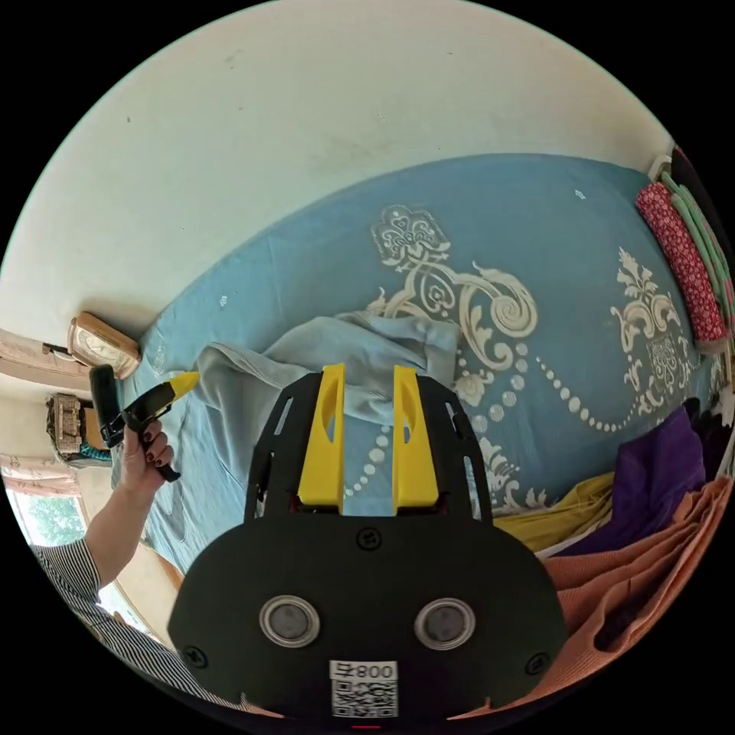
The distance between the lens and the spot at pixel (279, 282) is 33.1 cm.
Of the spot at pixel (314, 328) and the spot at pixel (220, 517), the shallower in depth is the spot at pixel (314, 328).
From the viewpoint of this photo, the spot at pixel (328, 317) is 29.5 cm away.
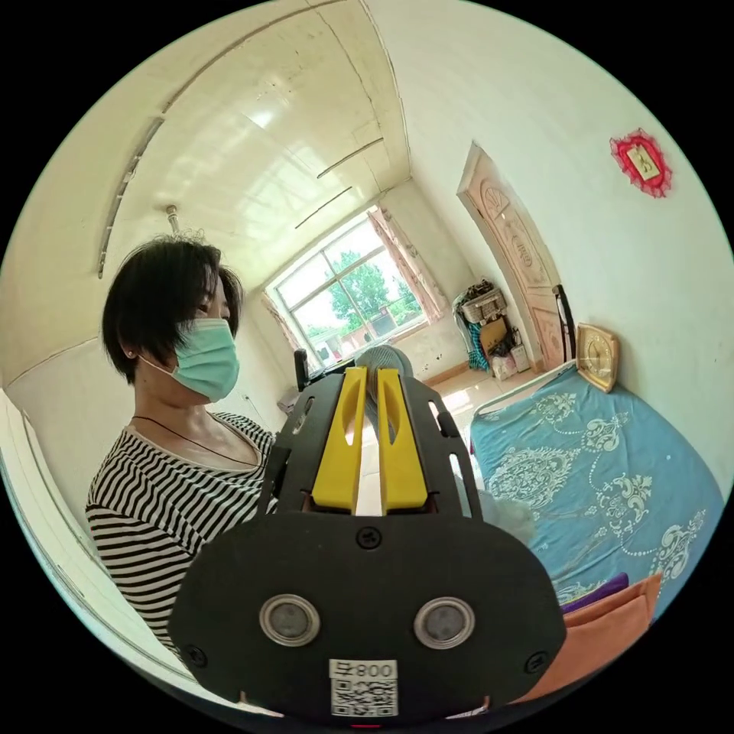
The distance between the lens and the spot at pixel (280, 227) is 258.1 cm.
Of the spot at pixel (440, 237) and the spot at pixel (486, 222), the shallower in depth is the spot at pixel (486, 222).
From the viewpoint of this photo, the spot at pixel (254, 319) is 411.8 cm away.
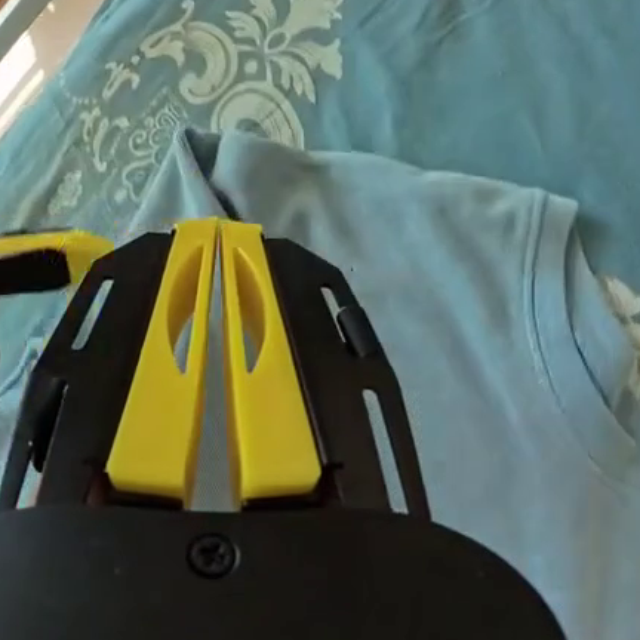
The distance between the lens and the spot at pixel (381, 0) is 24.1 cm.
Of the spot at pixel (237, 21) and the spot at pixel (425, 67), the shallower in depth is the spot at pixel (425, 67).
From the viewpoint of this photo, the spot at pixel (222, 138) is 24.2 cm away.
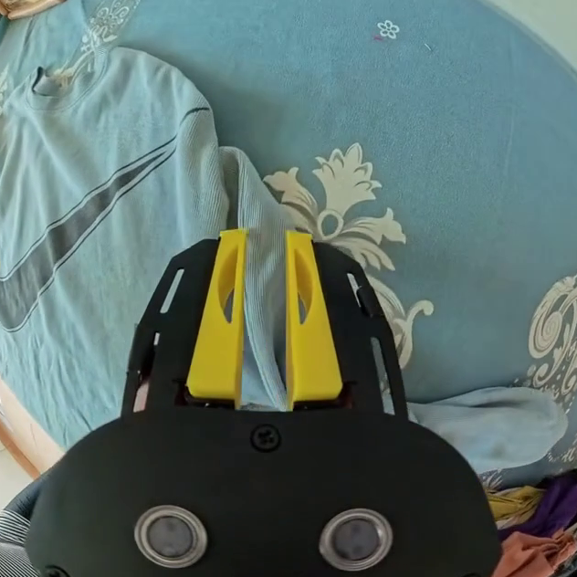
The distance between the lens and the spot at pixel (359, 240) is 20.4 cm.
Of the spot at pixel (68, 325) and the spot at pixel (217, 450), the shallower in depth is the spot at pixel (217, 450).
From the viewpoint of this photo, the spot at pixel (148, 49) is 16.9 cm away.
